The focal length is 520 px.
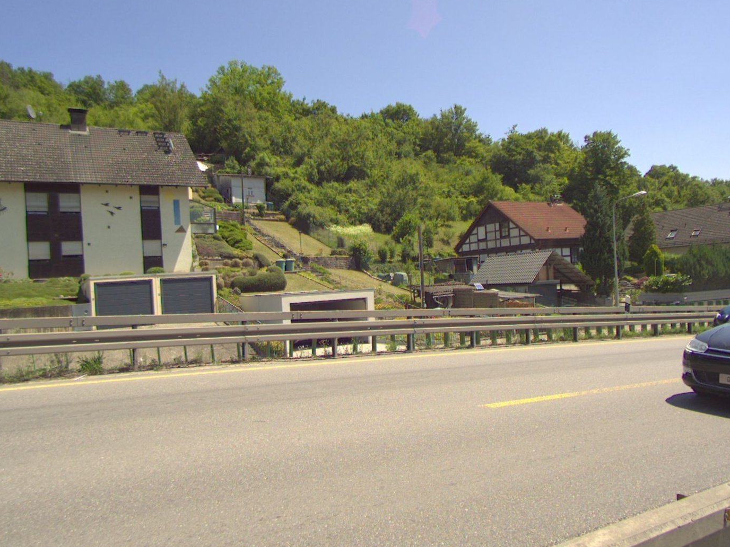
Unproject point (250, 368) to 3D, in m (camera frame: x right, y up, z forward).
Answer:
(-1.90, -1.51, 8.50)

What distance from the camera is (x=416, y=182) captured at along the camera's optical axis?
67759 millimetres

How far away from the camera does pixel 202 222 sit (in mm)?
37285

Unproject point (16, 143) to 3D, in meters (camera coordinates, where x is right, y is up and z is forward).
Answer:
(-21.53, 7.73, 30.50)

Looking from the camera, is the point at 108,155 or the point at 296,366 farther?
the point at 108,155

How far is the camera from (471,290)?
3070cm

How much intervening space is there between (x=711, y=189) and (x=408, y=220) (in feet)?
165

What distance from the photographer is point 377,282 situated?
36.1 meters

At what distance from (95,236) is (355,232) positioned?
1138 inches

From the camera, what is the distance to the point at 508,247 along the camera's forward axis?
49708mm

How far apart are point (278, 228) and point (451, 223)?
26746 mm

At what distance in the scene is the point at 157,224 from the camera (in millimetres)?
32738

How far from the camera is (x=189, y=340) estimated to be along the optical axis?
8.80 metres

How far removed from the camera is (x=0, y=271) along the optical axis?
2803 cm

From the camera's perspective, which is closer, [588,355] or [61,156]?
[588,355]

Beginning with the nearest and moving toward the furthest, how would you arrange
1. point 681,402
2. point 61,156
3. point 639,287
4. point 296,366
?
point 681,402 → point 296,366 → point 61,156 → point 639,287

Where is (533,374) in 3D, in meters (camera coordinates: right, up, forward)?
(2.71, -1.57, 8.74)

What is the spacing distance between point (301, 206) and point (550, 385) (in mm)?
49846

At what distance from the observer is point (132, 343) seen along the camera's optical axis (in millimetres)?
8176

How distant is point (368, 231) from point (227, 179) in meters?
18.2

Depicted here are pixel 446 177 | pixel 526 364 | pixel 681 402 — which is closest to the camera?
pixel 681 402

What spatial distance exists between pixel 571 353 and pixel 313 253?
34.5 m

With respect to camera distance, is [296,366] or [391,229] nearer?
[296,366]
